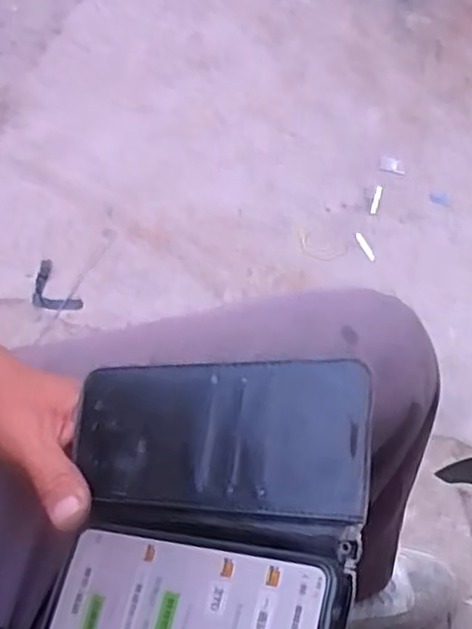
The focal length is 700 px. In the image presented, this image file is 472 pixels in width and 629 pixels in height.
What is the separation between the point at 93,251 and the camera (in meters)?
1.073

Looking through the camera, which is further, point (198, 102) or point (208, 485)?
point (198, 102)

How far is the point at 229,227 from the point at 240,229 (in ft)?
0.056

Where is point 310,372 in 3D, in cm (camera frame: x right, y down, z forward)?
(3.5, 2.8, 33.1)

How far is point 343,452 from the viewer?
1.019ft

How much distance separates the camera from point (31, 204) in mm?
1119

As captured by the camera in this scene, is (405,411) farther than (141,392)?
Yes

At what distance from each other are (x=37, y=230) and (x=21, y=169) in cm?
12.6

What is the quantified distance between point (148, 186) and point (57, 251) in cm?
19.0

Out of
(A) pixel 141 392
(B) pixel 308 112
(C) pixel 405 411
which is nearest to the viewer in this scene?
(A) pixel 141 392

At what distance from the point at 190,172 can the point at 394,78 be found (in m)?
0.446

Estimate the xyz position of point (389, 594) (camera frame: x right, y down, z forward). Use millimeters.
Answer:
(174, 317, 775)

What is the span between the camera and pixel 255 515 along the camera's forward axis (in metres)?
0.317

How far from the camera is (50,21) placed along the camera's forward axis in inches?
51.53

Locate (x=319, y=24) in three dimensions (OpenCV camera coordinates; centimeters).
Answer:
(16.1, -55.9, 141.9)

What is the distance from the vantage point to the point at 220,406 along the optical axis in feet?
1.143

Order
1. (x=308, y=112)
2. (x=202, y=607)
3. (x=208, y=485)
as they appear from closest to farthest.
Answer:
1. (x=202, y=607)
2. (x=208, y=485)
3. (x=308, y=112)

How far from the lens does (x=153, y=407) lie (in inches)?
14.45

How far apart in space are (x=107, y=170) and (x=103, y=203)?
0.205 ft

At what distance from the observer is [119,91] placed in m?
1.249

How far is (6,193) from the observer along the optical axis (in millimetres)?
1125

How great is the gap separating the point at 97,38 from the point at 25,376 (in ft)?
3.428

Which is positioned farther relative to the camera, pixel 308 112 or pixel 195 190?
pixel 308 112
